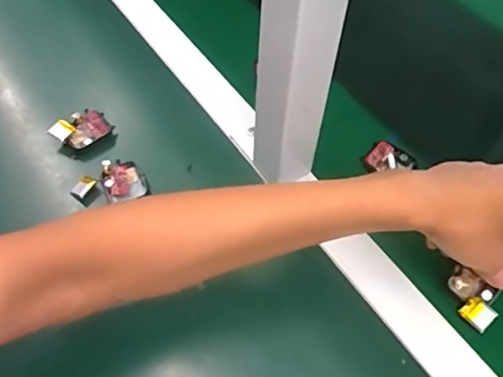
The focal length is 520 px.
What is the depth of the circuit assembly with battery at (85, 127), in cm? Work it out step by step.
Opposite edges: (58, 140), (103, 114)
Actual span ≈ 5.1 cm
Apparent span = √((103 − 58)² + (140 − 114)²) = 52 px
Depth = focal length × actual span / apparent span = 520 × 5.1 / 52 = 51.0 cm
